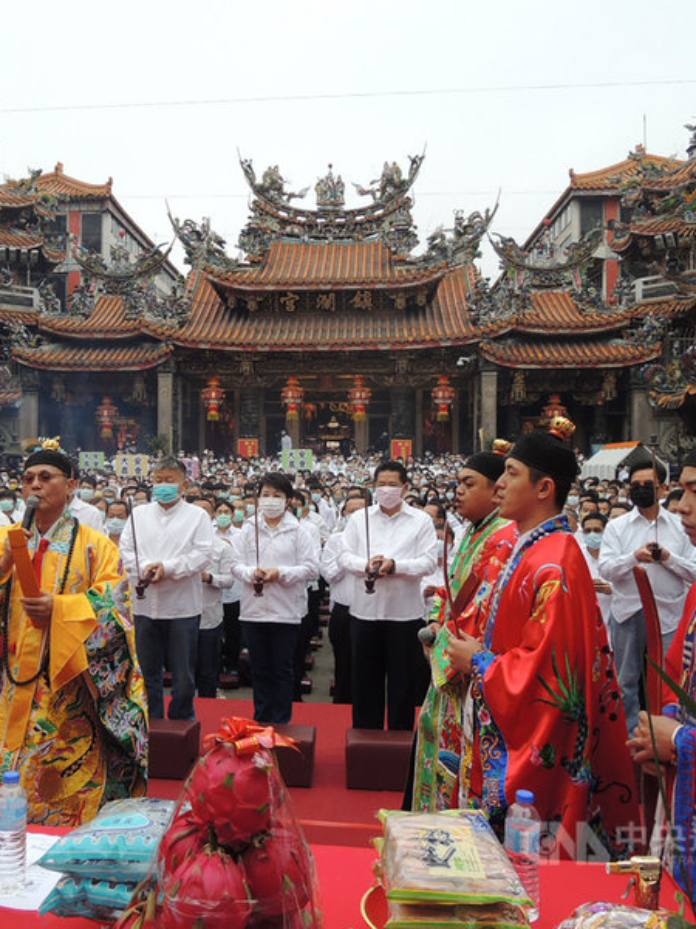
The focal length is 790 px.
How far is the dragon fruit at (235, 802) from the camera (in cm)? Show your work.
Edge pixels: (230, 744), (230, 846)
Actual span ≈ 18.1 cm
Span in pixels = 846 − 744 = 102 px
Distance = focal length × actual span / span in pixels = 790 × 18.1 / 102 = 140.2 cm
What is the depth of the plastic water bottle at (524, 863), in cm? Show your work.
Edge pixels: (530, 791), (530, 920)
Actual span ≈ 31.2 cm
Span in pixels = 920 − 791 = 129 px
Distance = focal length × actual span / span in pixels = 790 × 31.2 / 129 = 191.1 cm
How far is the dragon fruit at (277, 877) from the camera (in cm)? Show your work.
Edge pixels: (273, 833), (299, 910)
Actual span ≈ 14.7 cm
Span in pixels = √((299 − 273)² + (910 − 833)²) = 81 px
Distance = focal length × actual span / span in pixels = 790 × 14.7 / 81 = 143.4 cm
